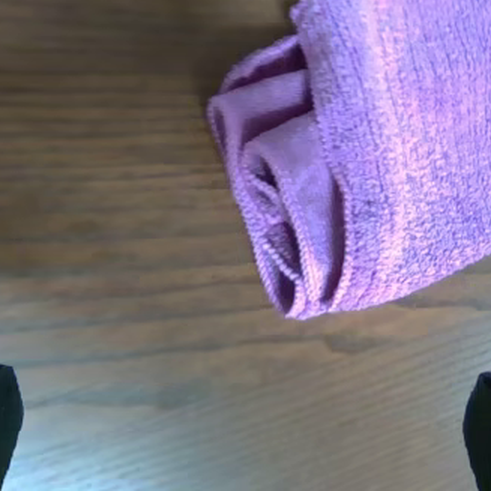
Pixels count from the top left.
**Question:** Gripper aimed at the purple cloth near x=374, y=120, within 2 centimetres? (Y/N)
**Answer:** N

**Question:** What's the forward offset of the purple cloth from the fingertips along the tool axis? Give it in cm. Reply in plain English.
**Answer:** 11.4 centimetres more.

